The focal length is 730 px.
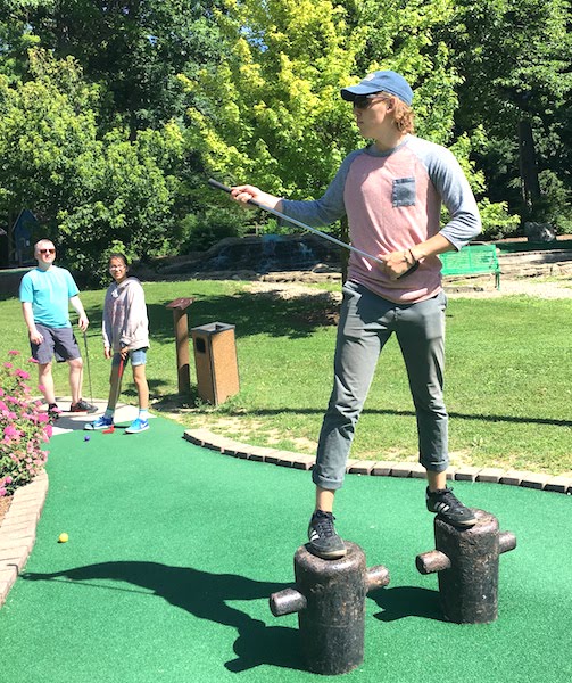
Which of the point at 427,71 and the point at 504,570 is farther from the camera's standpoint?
the point at 427,71

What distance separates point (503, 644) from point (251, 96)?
37.0 ft

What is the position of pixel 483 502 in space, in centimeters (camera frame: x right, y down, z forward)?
(124, 101, 456)

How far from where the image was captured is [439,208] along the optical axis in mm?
3074

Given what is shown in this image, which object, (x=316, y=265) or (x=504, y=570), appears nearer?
(x=504, y=570)

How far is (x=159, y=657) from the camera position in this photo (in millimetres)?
3004

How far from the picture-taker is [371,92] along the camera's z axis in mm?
2902

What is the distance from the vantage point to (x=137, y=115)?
29453 millimetres

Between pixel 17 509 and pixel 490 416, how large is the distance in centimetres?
427

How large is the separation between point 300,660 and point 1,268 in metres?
45.3

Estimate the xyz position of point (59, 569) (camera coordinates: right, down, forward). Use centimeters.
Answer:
(-122, 123, 393)

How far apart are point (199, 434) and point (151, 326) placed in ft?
28.5

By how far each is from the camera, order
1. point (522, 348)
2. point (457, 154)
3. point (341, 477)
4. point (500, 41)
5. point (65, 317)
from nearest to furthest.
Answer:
point (341, 477)
point (65, 317)
point (522, 348)
point (457, 154)
point (500, 41)

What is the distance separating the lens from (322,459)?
10.00 feet

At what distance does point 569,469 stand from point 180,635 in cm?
315

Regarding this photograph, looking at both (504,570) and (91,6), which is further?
(91,6)

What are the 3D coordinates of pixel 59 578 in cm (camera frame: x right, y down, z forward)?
(-118, 124, 381)

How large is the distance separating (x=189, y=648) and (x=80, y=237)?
67.3 feet

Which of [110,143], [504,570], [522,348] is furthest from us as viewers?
[110,143]

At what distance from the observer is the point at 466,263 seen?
17.6 m

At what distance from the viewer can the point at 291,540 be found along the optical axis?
411cm

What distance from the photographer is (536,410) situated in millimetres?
6961

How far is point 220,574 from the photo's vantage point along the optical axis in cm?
375
